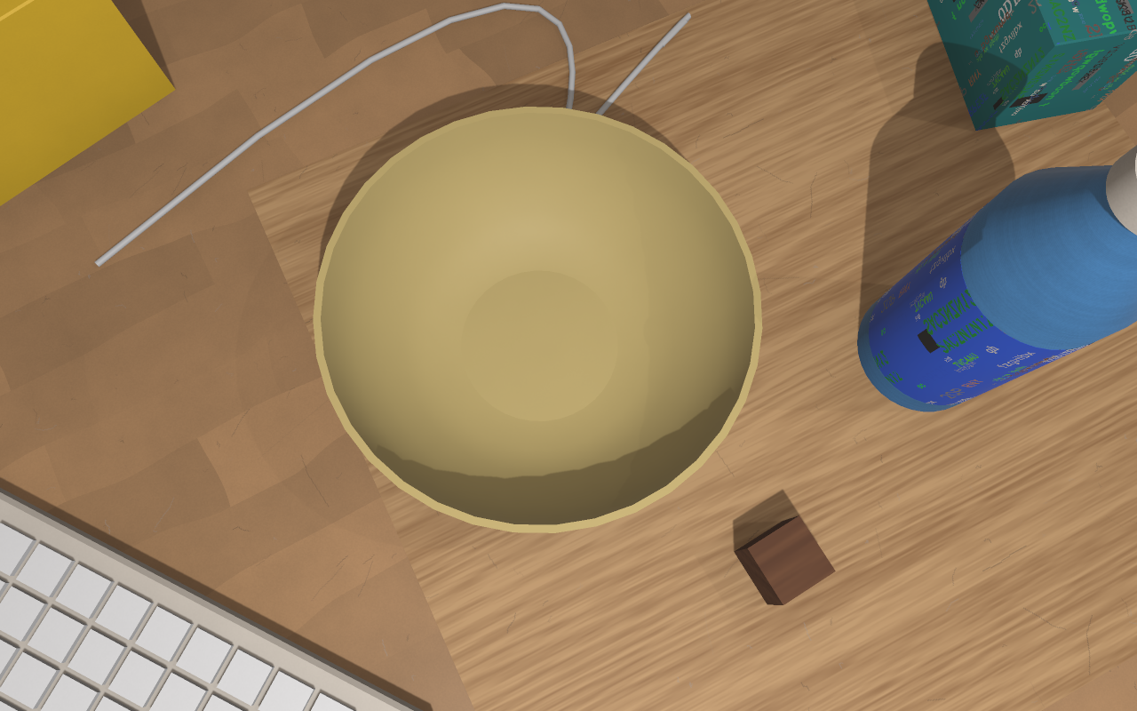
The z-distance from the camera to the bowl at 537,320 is 404 millimetres.
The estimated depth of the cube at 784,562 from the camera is 356 millimetres.
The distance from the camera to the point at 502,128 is 376 millimetres.
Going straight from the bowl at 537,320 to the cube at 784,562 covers 152 millimetres.
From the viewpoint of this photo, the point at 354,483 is 386 millimetres away.
